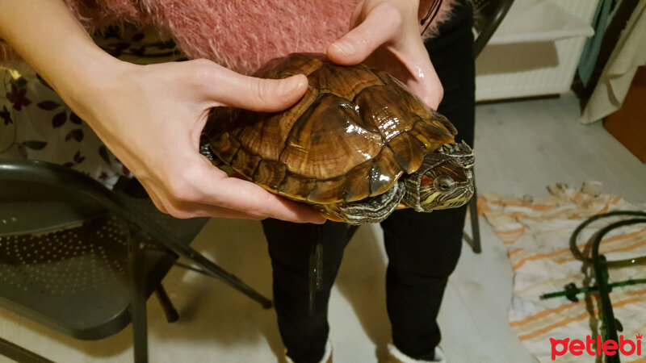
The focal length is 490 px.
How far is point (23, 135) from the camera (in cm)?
49.3
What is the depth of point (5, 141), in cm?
49.4
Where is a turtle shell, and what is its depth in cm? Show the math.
Position in the image: (329, 133)
Endpoints: (208, 140), (450, 126)
Apparent span = √((450 - 208)² + (140 - 126)²) = 242 px
Actual span ≈ 18.0 cm
Depth = focal length · actual span / apparent span = 490 · 18.0 / 242 = 36.4 cm
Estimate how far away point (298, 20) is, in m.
0.38
